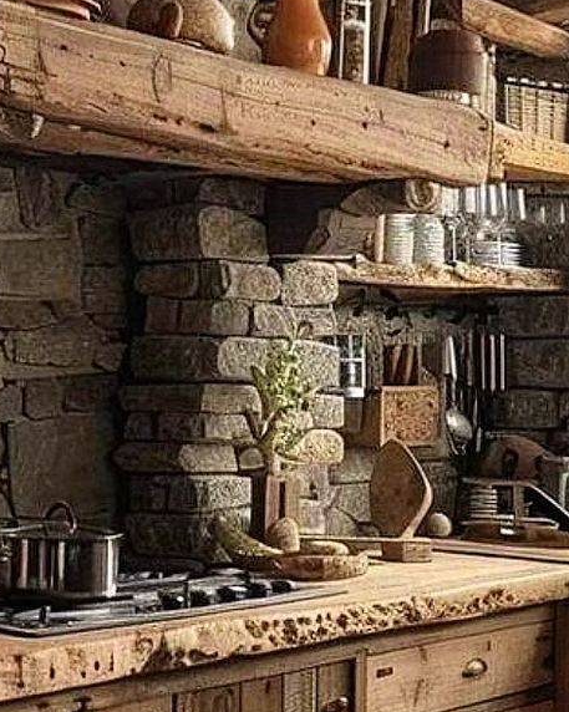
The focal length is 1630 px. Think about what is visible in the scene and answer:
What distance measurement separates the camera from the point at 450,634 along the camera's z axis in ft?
11.0

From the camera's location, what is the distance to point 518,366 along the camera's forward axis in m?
4.78

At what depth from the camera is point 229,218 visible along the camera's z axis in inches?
145

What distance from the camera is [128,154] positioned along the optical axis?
335 centimetres

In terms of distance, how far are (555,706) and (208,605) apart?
1.06 metres

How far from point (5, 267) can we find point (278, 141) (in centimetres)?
66

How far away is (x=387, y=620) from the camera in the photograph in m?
3.12

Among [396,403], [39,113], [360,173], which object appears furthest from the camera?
[396,403]

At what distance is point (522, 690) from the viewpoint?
3559 millimetres

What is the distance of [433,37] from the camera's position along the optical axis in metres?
3.82

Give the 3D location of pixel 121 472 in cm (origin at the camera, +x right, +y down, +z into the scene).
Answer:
(-37, 27, 373)

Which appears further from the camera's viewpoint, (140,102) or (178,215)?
(178,215)

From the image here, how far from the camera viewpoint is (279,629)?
9.46 feet

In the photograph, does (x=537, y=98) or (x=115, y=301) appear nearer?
(x=115, y=301)

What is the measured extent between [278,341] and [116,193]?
500 mm

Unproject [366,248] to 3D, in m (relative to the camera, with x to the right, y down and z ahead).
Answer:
(0.21, -0.27, 4.13)

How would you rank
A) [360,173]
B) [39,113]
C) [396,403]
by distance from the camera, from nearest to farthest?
[39,113], [360,173], [396,403]

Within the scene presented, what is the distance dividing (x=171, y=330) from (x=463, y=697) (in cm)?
104

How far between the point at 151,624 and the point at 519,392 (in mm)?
2235

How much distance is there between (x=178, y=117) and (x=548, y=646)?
1470 millimetres

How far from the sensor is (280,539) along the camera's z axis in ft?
12.0

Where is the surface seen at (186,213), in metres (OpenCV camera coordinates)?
(-0.22, -0.31, 3.65)

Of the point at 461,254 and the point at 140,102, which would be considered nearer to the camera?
the point at 140,102
